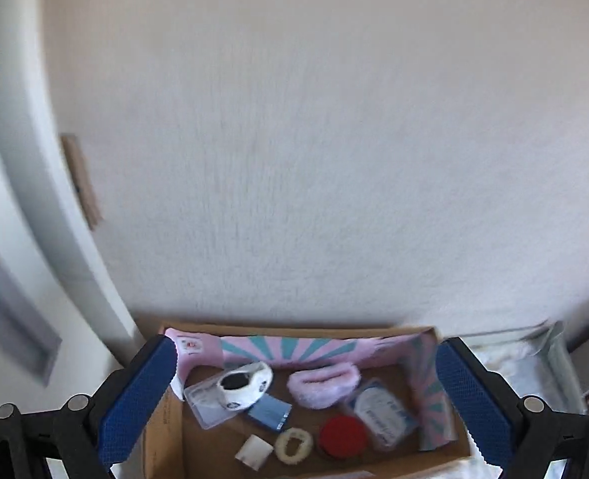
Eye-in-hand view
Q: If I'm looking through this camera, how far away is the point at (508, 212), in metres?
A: 0.239 m.
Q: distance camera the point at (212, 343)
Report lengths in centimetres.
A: 30.6 cm.
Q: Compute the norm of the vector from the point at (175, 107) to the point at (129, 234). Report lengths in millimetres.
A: 119 mm.
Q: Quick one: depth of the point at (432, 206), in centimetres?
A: 23.3 cm.
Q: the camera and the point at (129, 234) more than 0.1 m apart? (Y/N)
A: Y.
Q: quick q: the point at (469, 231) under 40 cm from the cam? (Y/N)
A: Y.
